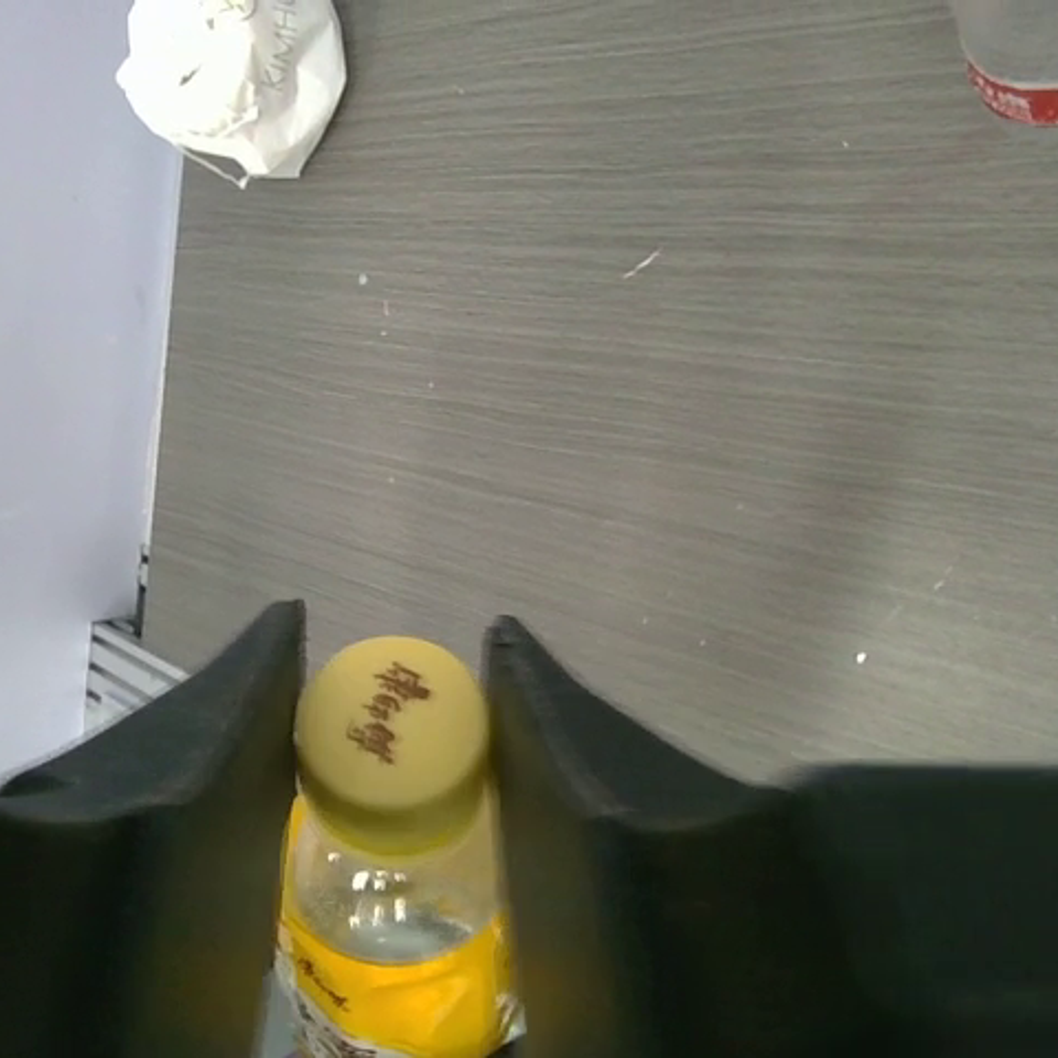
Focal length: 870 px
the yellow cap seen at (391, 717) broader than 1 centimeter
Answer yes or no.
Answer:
yes
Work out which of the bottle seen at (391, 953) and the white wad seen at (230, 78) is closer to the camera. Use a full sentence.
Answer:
Weighing the bottle seen at (391, 953) against the white wad seen at (230, 78) for camera distance, the nearer is the bottle.
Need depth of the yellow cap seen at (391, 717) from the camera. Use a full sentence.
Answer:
Measured from the camera, the yellow cap seen at (391, 717) is 12.3 centimeters away.
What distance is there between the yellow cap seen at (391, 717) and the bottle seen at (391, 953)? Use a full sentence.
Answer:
A string stretched from the yellow cap seen at (391, 717) to the bottle seen at (391, 953) would measure 4.7 centimeters.
